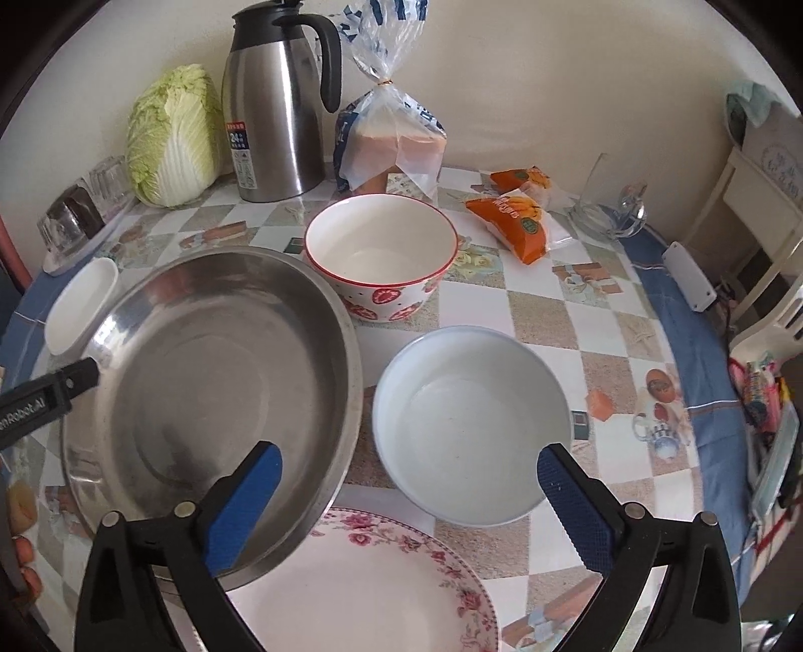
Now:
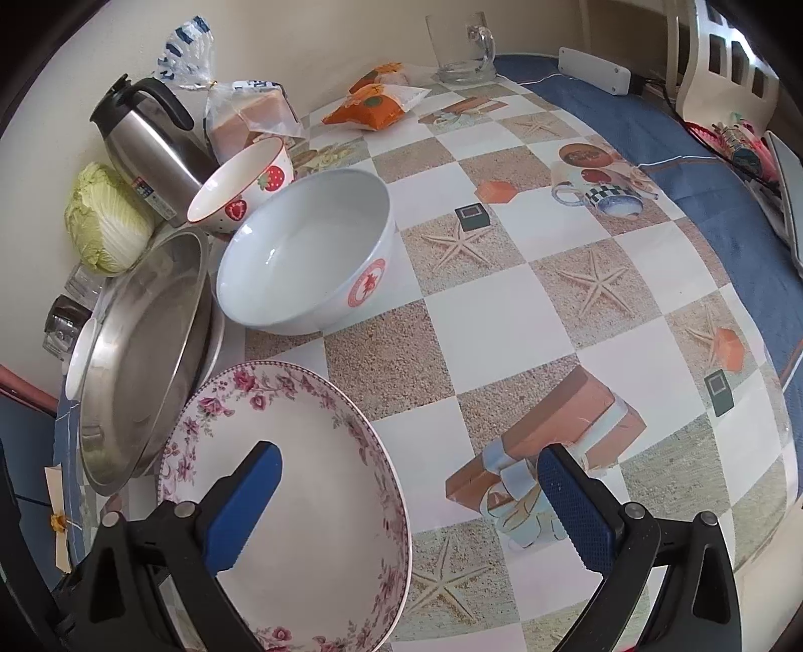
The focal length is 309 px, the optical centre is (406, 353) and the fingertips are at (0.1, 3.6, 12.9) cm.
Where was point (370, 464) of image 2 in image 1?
[466, 620]
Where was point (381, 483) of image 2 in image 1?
[472, 634]
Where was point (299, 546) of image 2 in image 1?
out of view
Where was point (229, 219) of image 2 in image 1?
[369, 298]
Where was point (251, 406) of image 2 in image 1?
[348, 539]
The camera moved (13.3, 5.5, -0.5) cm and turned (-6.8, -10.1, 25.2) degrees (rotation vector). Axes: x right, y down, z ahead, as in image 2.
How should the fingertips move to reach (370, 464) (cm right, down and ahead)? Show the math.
Match in image 1: (466, 620)
Lens distortion: too large to triangulate
Depth by eye ≈ 13.4 cm
Right of the camera ≈ -1.6 cm
Down from the camera ≈ 5.1 cm
From the fingertips = (right, down, depth) - fingertips = (-1.6, 5.1, 13.4) - (0.1, 3.6, 12.9) = (-1.7, 1.5, 0.5) cm
Between the fingers? maybe
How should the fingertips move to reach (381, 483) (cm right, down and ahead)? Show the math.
Match in image 1: (472, 634)
Lens distortion: too large to triangulate
Depth by eye ≈ 12.8 cm
Right of the camera ≈ -1.1 cm
Down from the camera ≈ 5.8 cm
From the fingertips = (right, down, depth) - fingertips = (-1.1, 5.8, 12.8) - (0.1, 3.6, 12.9) = (-1.2, 2.2, -0.1) cm
Between the fingers? no
